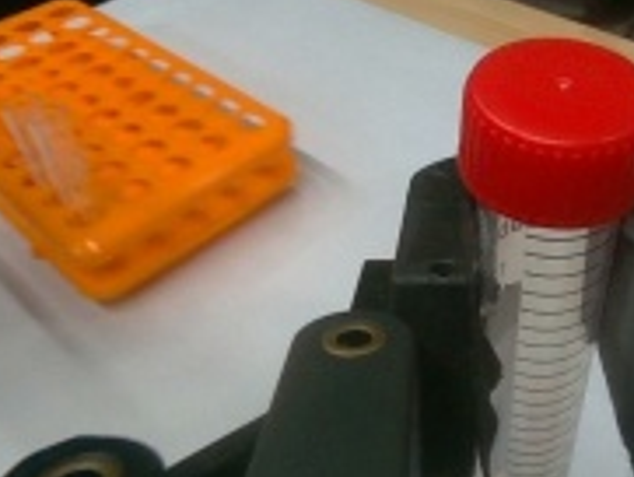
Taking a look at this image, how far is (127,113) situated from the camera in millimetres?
428

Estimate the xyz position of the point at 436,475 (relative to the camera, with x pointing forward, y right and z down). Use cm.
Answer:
(8.2, 1.3, 2.5)

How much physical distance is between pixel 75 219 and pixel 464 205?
310 millimetres

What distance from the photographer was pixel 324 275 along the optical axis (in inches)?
15.00

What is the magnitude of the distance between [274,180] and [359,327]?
34.4cm

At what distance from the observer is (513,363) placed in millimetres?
90

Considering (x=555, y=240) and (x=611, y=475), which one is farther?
(x=611, y=475)

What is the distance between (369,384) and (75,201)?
32.4 cm

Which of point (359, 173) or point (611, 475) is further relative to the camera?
point (359, 173)

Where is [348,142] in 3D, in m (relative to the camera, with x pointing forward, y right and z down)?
(0.456, 0.020, -0.058)

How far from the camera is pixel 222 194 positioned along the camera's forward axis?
0.402 m

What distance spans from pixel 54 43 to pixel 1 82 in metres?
0.043

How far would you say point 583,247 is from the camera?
0.254 feet

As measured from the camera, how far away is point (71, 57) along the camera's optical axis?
19.03 inches

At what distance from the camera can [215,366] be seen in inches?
13.92

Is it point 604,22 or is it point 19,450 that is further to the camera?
point 604,22

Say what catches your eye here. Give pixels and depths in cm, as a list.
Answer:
- red-capped tube [548, 289]: 8.2 cm

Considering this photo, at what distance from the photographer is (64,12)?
1.743 feet
